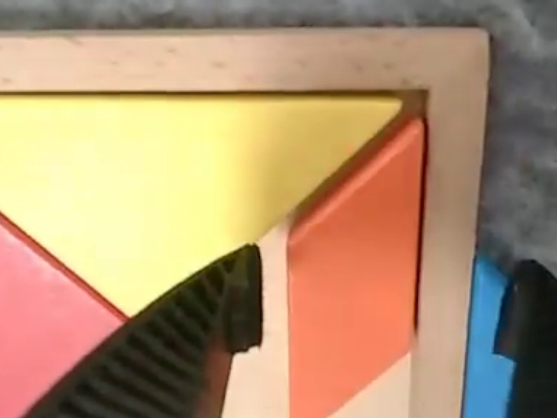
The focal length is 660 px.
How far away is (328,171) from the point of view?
5.11 inches

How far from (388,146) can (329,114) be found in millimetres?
13

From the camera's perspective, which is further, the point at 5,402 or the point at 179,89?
the point at 5,402

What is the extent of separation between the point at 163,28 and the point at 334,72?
3.5 cm

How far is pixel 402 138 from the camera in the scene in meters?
0.12

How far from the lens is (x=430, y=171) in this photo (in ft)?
0.42

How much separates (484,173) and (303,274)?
4.3 cm

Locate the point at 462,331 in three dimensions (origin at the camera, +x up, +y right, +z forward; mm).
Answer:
(-26, 39, 142)

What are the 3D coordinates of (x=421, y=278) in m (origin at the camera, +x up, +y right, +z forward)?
(-0.014, 0.029, 0.137)

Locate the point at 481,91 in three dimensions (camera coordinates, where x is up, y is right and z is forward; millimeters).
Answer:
(22, 38, 121)

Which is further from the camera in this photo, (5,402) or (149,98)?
(5,402)

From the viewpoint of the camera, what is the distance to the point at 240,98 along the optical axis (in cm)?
12.5

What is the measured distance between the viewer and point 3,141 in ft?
0.44

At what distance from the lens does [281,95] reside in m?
0.12

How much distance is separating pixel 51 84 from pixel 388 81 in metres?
0.06

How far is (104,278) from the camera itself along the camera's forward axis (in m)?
0.14

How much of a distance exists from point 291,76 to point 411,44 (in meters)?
0.02

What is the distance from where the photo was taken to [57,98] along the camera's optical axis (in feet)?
0.42

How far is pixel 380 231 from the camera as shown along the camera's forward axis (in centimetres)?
13.3
